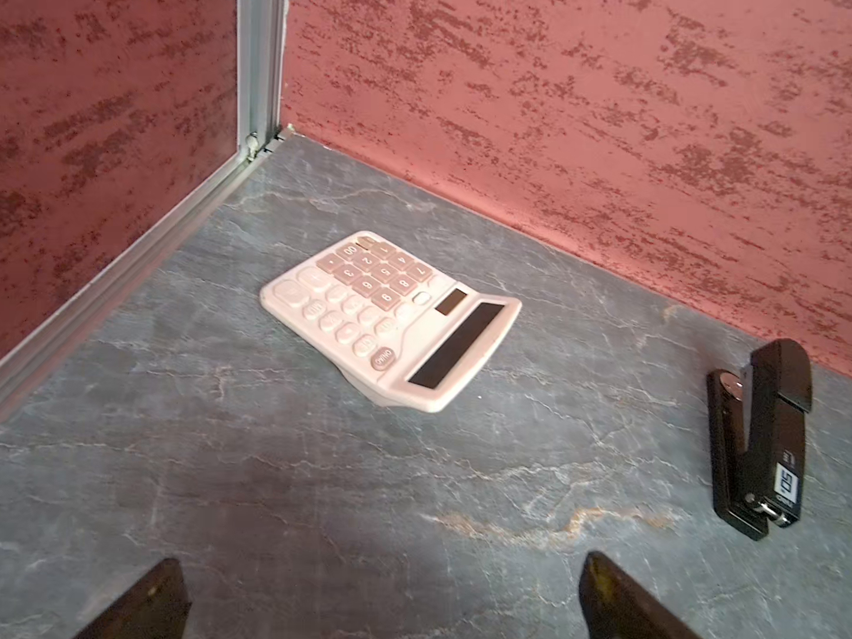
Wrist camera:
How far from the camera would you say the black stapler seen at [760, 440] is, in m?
0.276 metres
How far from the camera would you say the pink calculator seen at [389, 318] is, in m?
0.260 metres
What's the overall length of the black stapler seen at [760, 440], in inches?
5.5 inches
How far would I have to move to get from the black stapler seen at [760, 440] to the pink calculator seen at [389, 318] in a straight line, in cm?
27.1 centimetres
